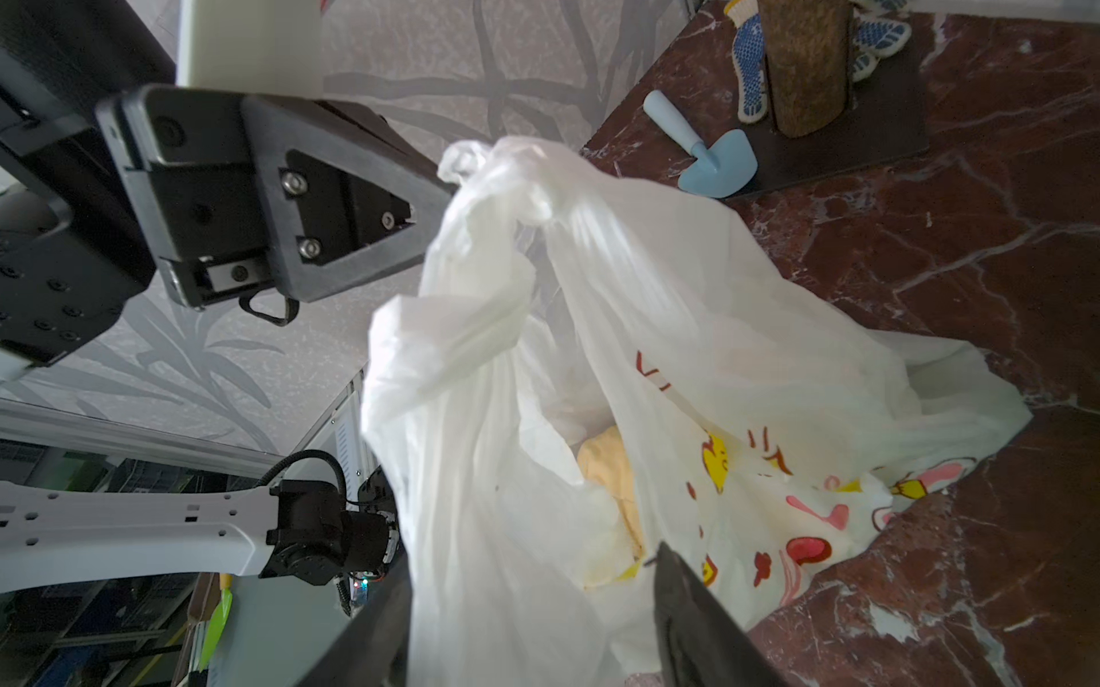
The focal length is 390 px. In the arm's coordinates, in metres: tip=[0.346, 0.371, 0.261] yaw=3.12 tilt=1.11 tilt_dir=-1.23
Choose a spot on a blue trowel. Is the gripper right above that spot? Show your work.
Blue trowel: pixel (723, 168)
Spot straight below the gripper: (540, 565)
Gap right in the image ≈ 0.068 m
Gap up in the image ≈ 0.346 m
Image right, in the arm's axes = (cos(yaw), sin(yaw)) = (cos(3.12), sin(3.12)) = (-1.000, 0.022)
Image up, in the arm's axes = (-sin(yaw), cos(yaw)) = (-0.022, -1.000)
Move = gap right · image right + gap up · image up = 0.068 · (-1.000, 0.022) + 0.346 · (-0.022, -1.000) = (-0.076, -0.345) m
Target = tip + move = (0.346, 0.371) + (-0.076, -0.345) = (0.270, 0.026) m
Length of the move = √((-0.076)² + (-0.345)²) = 0.353 m
Lined up (within 0.02 m)? 0.353 ≥ 0.02, so no
